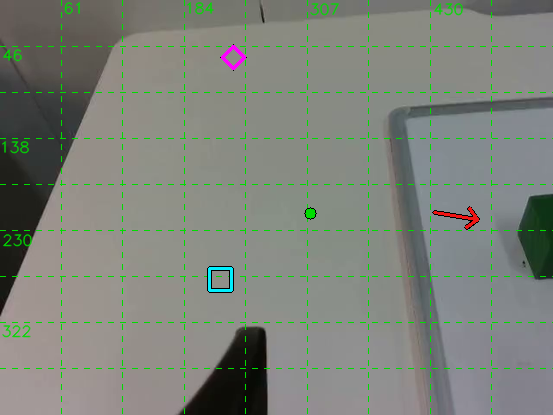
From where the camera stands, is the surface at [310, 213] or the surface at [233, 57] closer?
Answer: the surface at [310, 213]
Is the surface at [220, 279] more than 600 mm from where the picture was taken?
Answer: no
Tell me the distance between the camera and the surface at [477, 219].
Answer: 474 mm
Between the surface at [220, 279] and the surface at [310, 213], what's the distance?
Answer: 106 mm
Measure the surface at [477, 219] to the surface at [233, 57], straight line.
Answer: 374 mm
